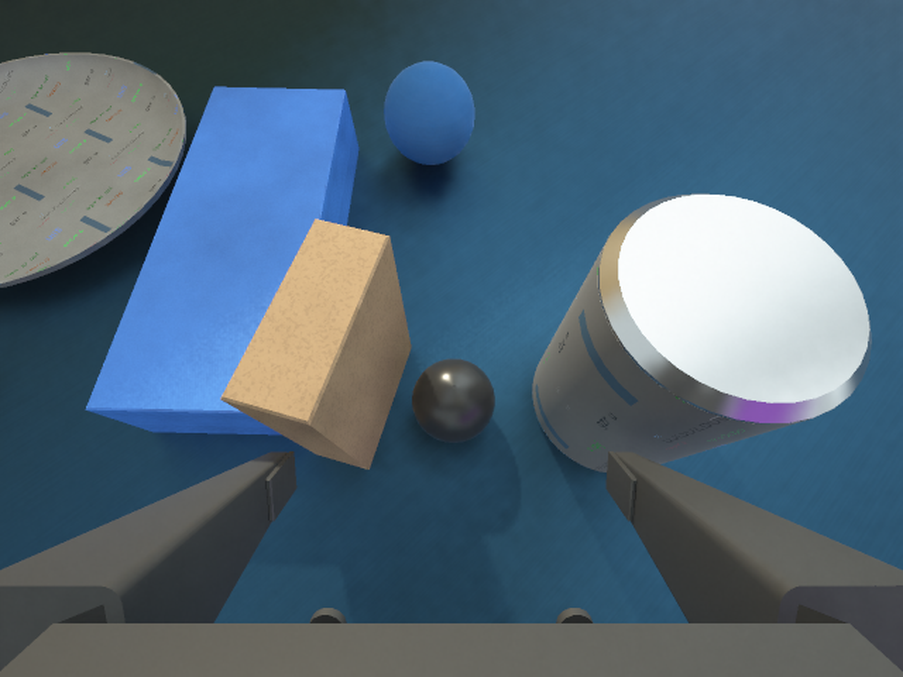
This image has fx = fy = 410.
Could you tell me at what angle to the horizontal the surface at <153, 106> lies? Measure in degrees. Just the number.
20
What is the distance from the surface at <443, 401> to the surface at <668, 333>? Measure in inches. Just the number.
3.7
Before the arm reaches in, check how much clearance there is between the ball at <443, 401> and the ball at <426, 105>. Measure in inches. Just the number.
5.3
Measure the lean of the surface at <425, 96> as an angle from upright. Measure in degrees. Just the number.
57
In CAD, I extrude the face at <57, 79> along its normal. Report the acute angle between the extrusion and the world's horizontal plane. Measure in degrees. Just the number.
66
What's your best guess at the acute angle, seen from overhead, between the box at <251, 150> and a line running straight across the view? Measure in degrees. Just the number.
89
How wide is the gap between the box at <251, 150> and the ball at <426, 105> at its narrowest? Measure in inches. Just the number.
0.9
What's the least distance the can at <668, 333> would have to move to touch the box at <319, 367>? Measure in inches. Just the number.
2.6
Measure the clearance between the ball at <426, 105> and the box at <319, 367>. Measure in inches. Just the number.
4.5
